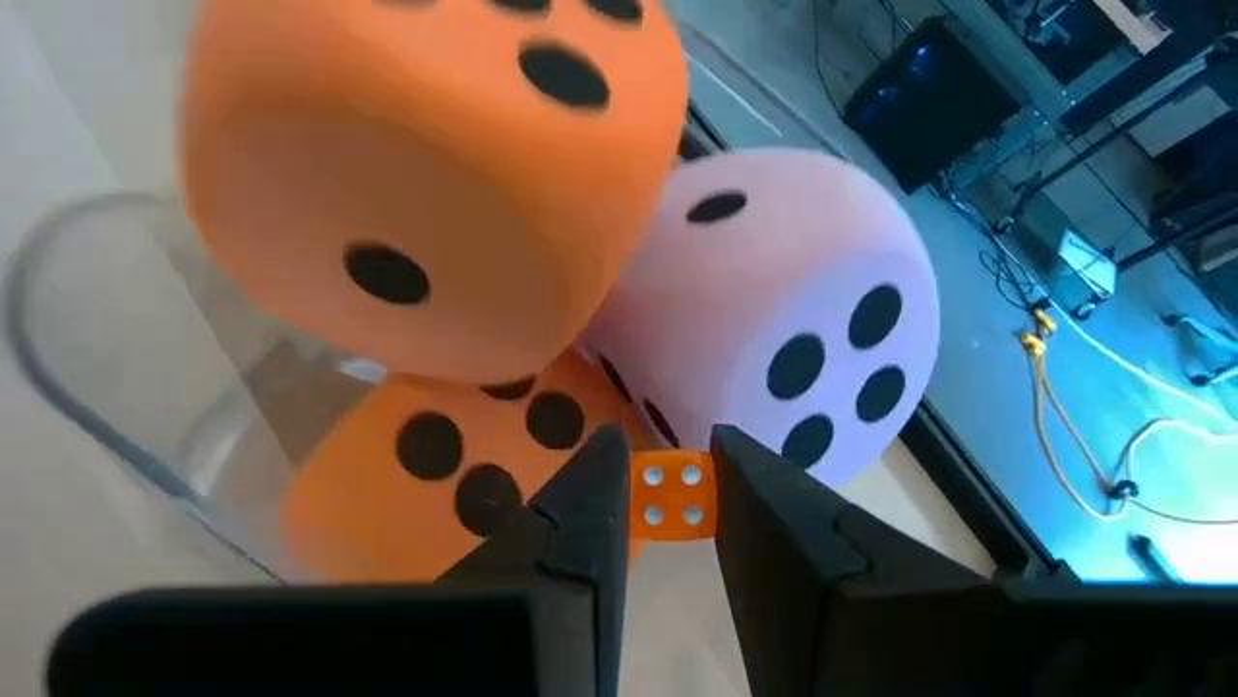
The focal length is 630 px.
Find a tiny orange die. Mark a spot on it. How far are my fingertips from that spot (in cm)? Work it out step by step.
Where the fingertips would meet: at (677, 450), depth: about 10.9 cm
Tiny orange die: at (674, 492), depth: about 9.8 cm
Forward = object depth - fingertip depth = 9.8 - 10.9 = -1.1 cm
Right of the fingertips: about -0.1 cm
Down from the fingertips: about 0.5 cm
Total distance = sqrt(forward^2 + right^2 + down^2) = sqrt((-1.1)^2 + (-0.1)^2 + 0.5^2) = 1.2 cm
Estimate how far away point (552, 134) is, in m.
0.10
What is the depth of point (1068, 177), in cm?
310.8
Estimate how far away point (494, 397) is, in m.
0.17
